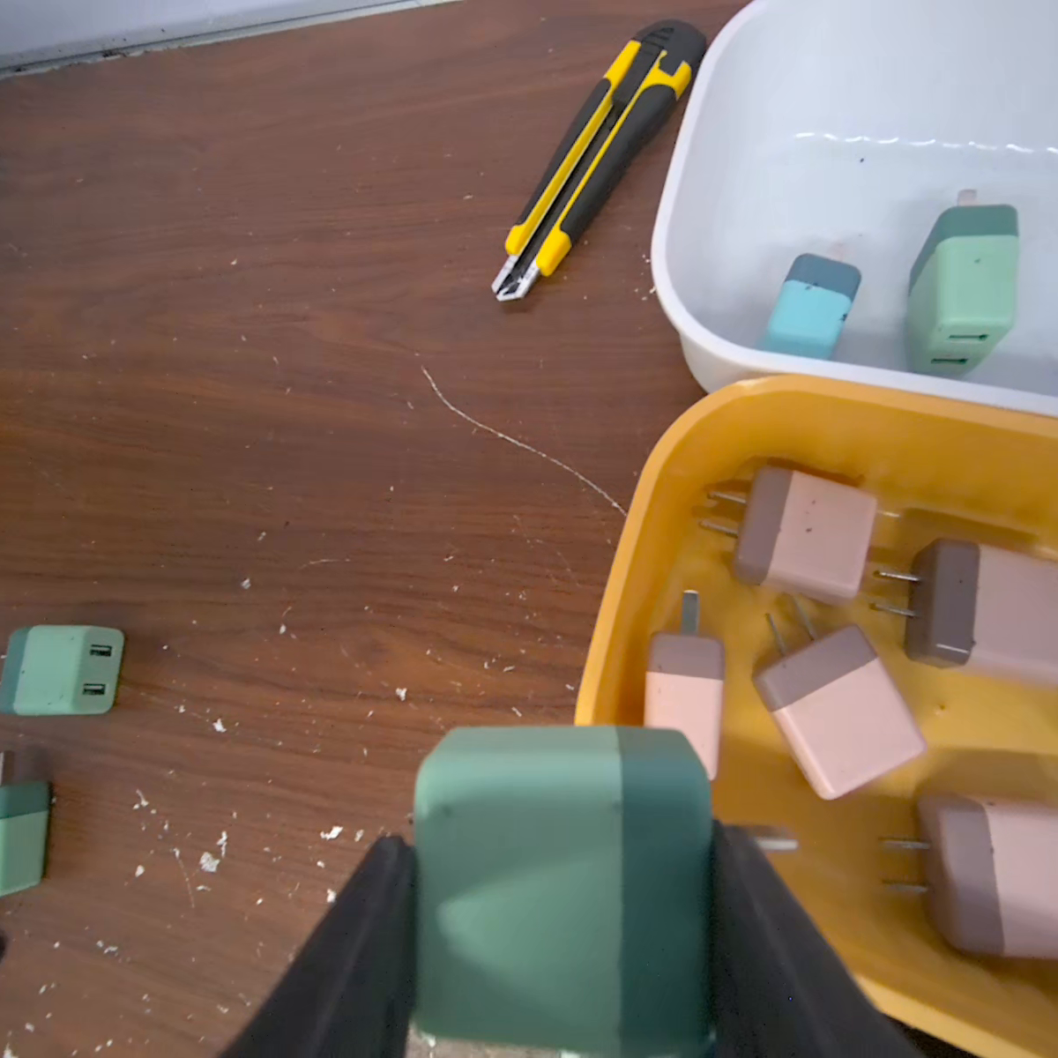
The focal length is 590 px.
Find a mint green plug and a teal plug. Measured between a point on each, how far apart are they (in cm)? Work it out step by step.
Mint green plug: at (63, 659), depth ~ 30.6 cm
Teal plug: at (822, 284), depth ~ 24.2 cm
Difference across the image ~ 39.2 cm
Depth difference = 30.6 - 24.2 = 6.4 cm
Distance = sqrt(difference across the image**2 + depth difference**2) = sqrt(39.2**2 + 6.4**2) = 39.7 cm
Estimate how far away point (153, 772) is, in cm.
30.5
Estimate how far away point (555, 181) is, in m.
0.33
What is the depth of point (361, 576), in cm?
30.8
